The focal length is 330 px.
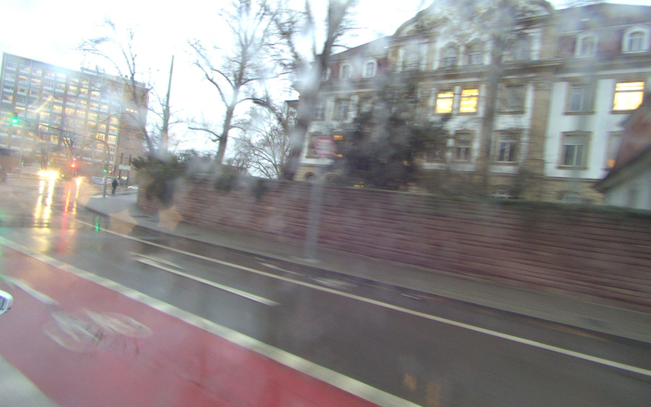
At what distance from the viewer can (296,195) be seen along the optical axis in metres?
13.2

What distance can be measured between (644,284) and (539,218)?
260 centimetres

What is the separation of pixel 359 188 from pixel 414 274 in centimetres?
385

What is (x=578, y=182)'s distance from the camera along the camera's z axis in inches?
383

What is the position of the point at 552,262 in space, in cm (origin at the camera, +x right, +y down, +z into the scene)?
(610, 130, 905)

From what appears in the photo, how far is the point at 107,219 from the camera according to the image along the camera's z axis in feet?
50.0

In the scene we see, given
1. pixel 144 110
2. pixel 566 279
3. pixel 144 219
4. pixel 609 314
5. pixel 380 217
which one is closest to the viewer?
pixel 609 314

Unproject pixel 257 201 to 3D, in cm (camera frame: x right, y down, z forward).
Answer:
(-294, -46, 1413)

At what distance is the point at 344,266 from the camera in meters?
9.77

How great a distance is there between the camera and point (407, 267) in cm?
1081

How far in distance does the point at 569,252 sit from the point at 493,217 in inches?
78.8

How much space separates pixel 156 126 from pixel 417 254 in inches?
971

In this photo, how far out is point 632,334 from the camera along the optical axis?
242 inches

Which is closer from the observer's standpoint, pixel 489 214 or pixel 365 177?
pixel 489 214

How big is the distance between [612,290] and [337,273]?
689 centimetres

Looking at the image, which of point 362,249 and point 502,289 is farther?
point 362,249

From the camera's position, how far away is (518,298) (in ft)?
26.2

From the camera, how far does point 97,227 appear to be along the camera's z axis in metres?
12.3

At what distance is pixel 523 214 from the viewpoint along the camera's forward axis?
9.32 m

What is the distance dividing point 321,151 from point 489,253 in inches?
224

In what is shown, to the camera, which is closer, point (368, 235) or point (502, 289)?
point (502, 289)

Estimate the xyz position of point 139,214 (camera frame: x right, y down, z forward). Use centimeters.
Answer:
(-1013, 9, 1809)

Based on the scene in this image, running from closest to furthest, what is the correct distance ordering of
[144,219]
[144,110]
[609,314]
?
[609,314], [144,219], [144,110]
